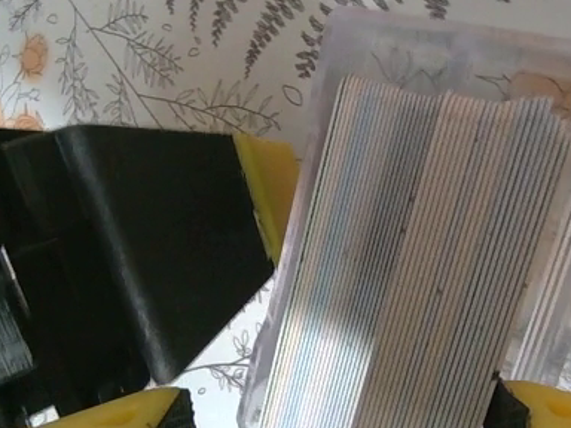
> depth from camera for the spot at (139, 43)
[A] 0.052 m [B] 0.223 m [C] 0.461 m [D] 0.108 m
B
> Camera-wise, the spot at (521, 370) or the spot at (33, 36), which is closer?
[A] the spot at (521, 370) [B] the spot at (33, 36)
A
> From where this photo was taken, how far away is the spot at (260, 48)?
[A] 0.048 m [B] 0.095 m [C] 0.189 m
C
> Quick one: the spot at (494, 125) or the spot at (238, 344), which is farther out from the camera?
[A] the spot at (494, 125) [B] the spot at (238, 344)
B
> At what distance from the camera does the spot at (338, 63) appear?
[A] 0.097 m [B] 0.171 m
B
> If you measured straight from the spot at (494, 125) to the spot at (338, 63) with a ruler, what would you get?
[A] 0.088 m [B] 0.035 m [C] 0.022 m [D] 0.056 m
A
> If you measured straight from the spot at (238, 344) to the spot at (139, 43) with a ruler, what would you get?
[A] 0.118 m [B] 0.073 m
A
